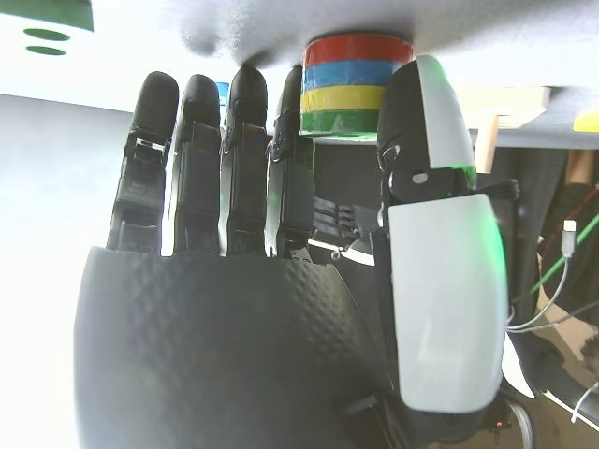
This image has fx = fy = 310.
<question>Tell me the distance from the camera to the spot at pixel column 469, row 54.</question>
<answer>13.4 cm.</answer>
<question>The spot at pixel column 105, row 212 is how far from the spot at pixel column 518, row 111?</question>
<answer>41.1 cm.</answer>
<question>Depth-wise, which is further back, the spot at pixel column 39, row 189 or the spot at pixel column 518, row 111?</question>
<answer>The spot at pixel column 39, row 189.</answer>
<question>Tell which is farther away: the spot at pixel column 16, row 220 or the spot at pixel column 105, row 212.</question>
<answer>The spot at pixel column 105, row 212.</answer>
<question>Where along the depth axis is the spot at pixel column 25, row 187, counting from the camera?</question>
<answer>29.6 cm.</answer>
<question>What's the depth of the spot at pixel column 6, row 282 in this frame?</question>
<answer>29.7 cm.</answer>
